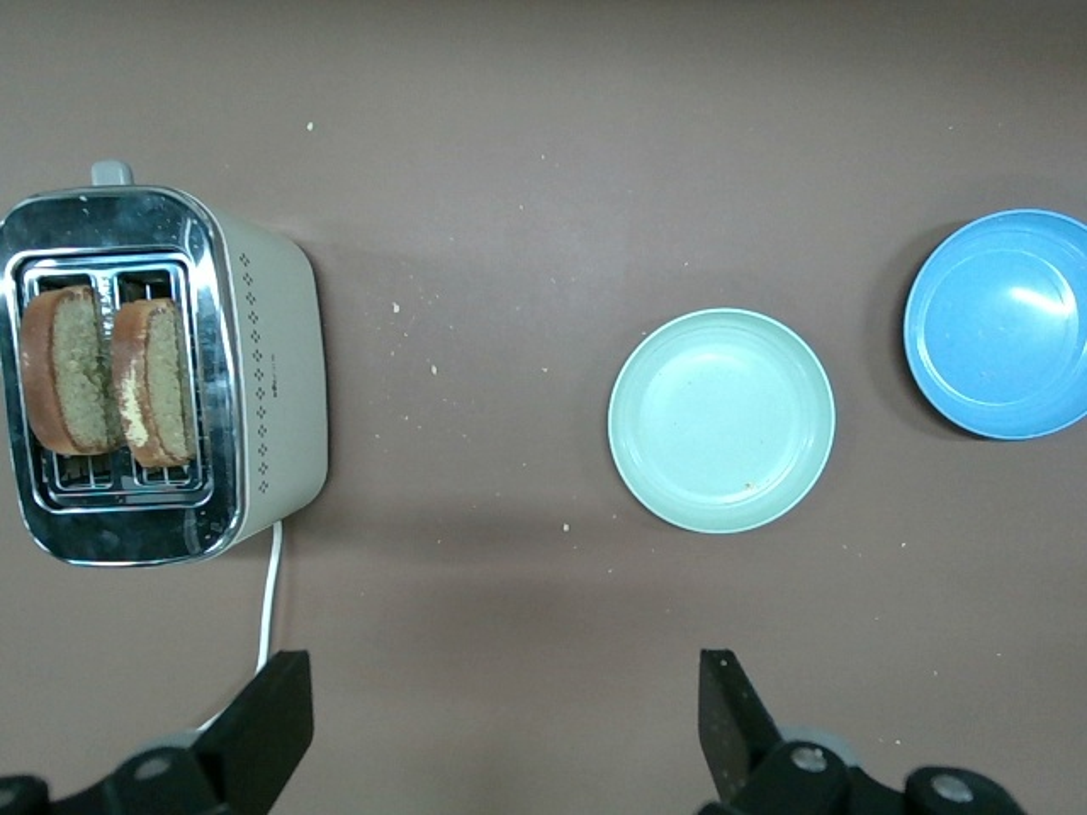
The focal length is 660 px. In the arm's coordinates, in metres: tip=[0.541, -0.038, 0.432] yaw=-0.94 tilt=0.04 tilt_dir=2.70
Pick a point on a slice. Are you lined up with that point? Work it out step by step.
Slice: at (73, 416)
Where the gripper would land: (555, 431)
Offset right in the image ≈ -0.281 m
Offset up in the image ≈ 0.041 m
Image right, in the arm's axes = (cos(yaw), sin(yaw)) = (cos(-0.94), sin(-0.94)) = (0.590, -0.808)
Image up, in the arm's axes = (-sin(yaw), cos(yaw)) = (0.808, 0.590)
Move = offset right × image right + offset up × image up = -0.281 × (0.590, -0.808) + 0.041 × (0.808, 0.590) = (-0.133, 0.251) m
New position = tip + move = (0.541, -0.038) + (-0.133, 0.251) = (0.408, 0.213) m
Distance to move = √((-0.133)² + 0.251²) = 0.284 m
Lined up (within 0.02 m)? 0.284 ≥ 0.02, so no
